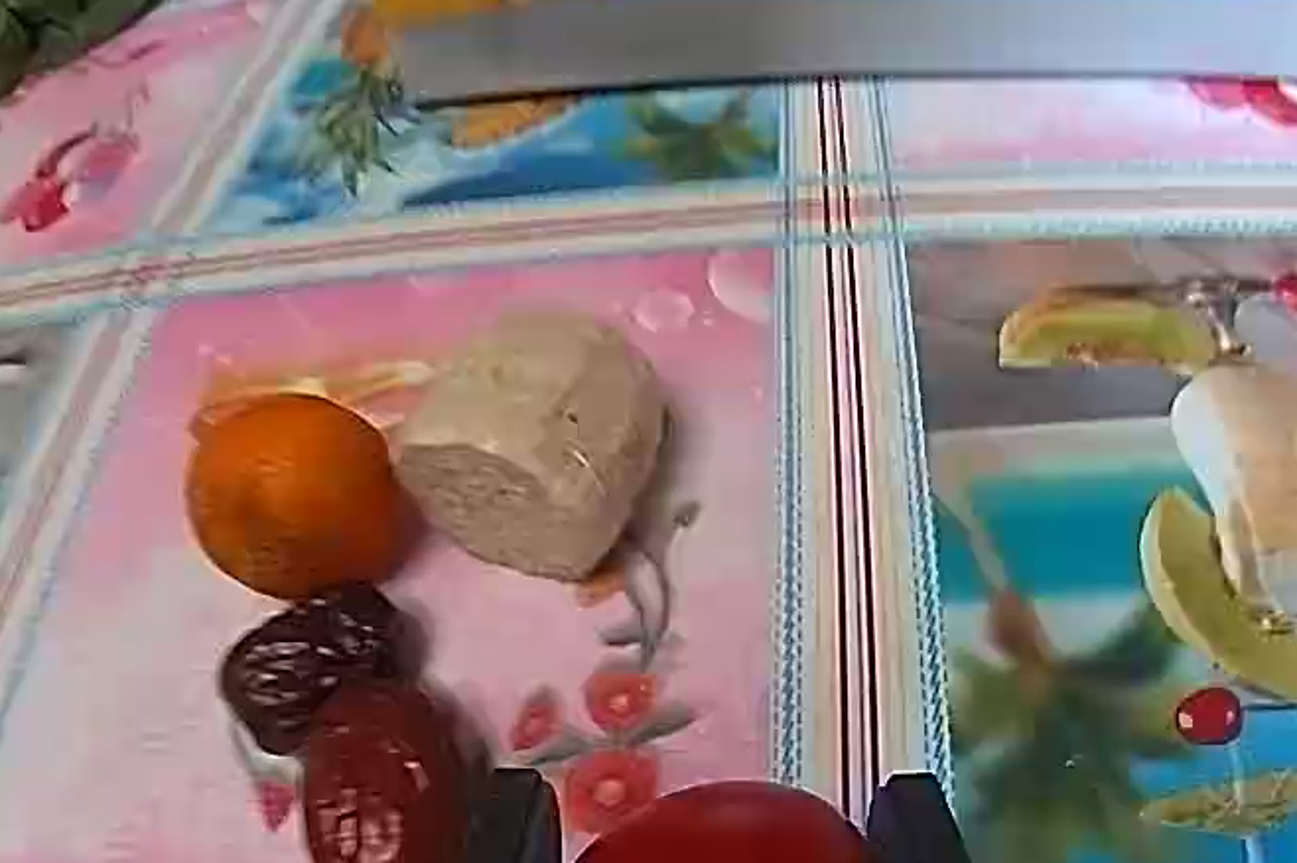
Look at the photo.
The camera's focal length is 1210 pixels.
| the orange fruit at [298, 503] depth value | 6 inches. |
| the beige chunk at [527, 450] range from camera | 6 inches. |
